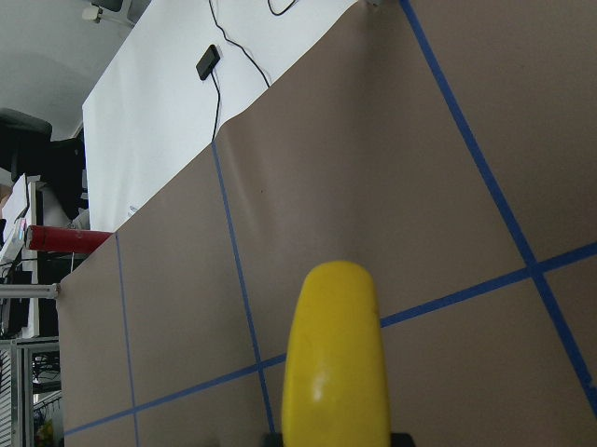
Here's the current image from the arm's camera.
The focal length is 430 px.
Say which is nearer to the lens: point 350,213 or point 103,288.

Point 350,213

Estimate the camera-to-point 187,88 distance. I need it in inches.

~41.7 inches

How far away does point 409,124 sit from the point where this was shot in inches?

~19.6 inches

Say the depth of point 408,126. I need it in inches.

~19.7 inches

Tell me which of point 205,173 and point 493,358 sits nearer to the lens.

Point 493,358

